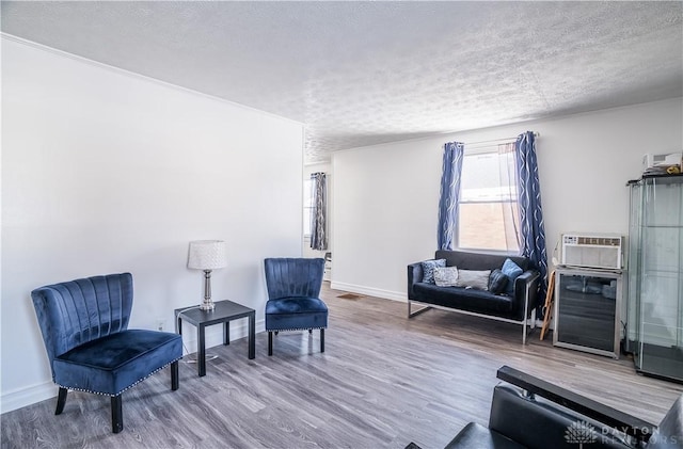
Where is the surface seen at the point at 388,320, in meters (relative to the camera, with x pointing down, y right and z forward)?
(1.28, 0.63, 4.45)

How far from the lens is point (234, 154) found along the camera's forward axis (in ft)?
12.3

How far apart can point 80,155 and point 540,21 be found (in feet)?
11.3

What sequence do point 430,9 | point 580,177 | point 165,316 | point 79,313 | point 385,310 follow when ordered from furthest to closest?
1. point 385,310
2. point 580,177
3. point 165,316
4. point 79,313
5. point 430,9

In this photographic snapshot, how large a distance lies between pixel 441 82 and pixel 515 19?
1.01 m

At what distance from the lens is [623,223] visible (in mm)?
3691

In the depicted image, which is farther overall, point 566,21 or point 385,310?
point 385,310

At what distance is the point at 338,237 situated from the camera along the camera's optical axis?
6238 mm

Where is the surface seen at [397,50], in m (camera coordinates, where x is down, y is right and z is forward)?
(-1.29, 0.42, 2.48)

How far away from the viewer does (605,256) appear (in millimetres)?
3549

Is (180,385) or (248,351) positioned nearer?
(180,385)

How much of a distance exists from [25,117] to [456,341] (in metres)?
4.33

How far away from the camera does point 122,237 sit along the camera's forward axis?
2891 millimetres

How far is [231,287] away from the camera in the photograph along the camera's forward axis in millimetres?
3750

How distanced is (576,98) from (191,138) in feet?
13.0

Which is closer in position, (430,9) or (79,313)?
(430,9)

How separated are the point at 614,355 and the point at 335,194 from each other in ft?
14.7

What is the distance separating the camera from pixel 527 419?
145 cm

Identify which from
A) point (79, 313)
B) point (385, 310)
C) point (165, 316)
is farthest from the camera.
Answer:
point (385, 310)

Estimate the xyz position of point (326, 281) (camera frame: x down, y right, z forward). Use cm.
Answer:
(118, -32, 699)

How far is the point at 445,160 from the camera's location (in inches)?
191

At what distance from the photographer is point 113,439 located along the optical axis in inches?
81.3

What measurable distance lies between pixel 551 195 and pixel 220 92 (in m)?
4.01
